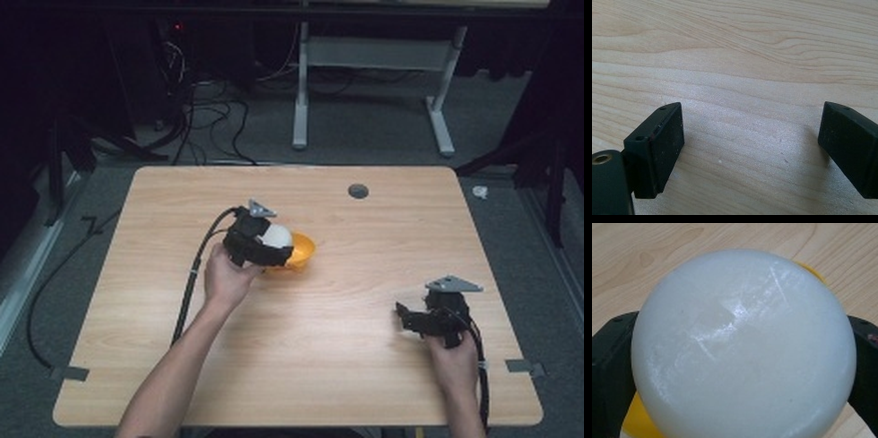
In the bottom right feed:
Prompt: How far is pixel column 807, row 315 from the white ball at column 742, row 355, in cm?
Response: 2.2 cm

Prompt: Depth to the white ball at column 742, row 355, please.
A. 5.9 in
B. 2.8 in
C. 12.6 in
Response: B. 2.8 in

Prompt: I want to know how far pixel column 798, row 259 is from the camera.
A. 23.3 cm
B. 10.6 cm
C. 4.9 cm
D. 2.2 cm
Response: A. 23.3 cm

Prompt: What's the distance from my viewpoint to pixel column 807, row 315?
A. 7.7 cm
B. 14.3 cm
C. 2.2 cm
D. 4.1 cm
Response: A. 7.7 cm

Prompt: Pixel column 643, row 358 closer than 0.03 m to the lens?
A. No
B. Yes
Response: A. No

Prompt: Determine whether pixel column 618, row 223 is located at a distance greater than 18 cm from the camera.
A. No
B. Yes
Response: B. Yes

